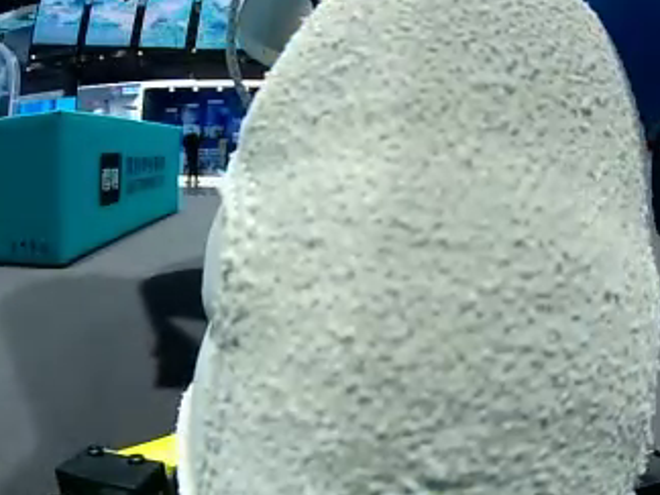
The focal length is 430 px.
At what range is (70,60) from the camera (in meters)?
4.97

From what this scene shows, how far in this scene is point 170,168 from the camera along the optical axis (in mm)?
625

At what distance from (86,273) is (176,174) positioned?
354mm

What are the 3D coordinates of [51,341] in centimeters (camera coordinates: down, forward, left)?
(4.9, 20.9, 16.4)

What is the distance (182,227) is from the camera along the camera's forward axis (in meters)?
0.56

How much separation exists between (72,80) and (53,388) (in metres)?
6.53

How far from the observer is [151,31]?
513.6cm

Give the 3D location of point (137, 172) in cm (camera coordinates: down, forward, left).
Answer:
(-9.6, 50.2, 24.5)

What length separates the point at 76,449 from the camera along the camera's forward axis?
0.420ft

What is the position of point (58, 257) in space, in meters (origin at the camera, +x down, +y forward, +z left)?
(0.004, 0.339, 0.251)

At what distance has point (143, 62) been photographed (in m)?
5.21

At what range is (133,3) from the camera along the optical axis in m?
4.99

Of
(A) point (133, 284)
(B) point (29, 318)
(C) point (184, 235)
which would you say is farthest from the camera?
(C) point (184, 235)

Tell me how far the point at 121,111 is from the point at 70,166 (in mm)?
5834

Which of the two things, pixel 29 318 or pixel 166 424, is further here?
pixel 29 318

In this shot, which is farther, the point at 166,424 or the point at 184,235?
the point at 184,235

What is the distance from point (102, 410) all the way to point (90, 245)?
0.29 m

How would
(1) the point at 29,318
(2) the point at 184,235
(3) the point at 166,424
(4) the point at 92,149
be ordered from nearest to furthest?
(3) the point at 166,424 → (1) the point at 29,318 → (4) the point at 92,149 → (2) the point at 184,235

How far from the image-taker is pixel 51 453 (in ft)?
0.40

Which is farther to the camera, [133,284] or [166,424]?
[133,284]

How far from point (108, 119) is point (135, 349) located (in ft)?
0.99

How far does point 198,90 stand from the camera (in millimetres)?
5150

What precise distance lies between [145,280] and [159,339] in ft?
0.38
